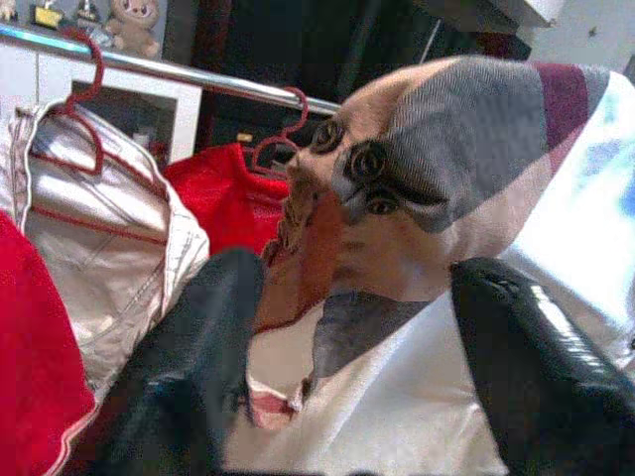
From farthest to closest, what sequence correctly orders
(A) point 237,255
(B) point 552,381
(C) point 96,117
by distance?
(C) point 96,117 → (A) point 237,255 → (B) point 552,381

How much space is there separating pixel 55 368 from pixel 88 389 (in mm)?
53

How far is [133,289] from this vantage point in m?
0.534

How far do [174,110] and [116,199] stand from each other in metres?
0.632

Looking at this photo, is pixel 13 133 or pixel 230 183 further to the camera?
pixel 230 183

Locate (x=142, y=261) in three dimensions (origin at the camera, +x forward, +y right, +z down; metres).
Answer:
(0.509, -0.229, 0.030)

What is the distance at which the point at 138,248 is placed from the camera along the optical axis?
499 mm

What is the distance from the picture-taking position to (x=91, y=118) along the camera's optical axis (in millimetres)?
432

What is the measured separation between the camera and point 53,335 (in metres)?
0.332

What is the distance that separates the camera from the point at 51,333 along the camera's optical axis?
1.082 ft

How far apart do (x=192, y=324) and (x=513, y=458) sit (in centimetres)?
6.4

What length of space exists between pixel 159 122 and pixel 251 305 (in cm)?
104.4

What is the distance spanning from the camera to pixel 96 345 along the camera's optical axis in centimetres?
57.2

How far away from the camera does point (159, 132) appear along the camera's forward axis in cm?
102.4

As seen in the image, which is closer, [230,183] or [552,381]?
[552,381]

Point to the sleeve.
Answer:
(438,178)

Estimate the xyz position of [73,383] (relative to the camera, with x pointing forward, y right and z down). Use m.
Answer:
(0.357, -0.223, 0.130)

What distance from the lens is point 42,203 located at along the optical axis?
1.459 feet
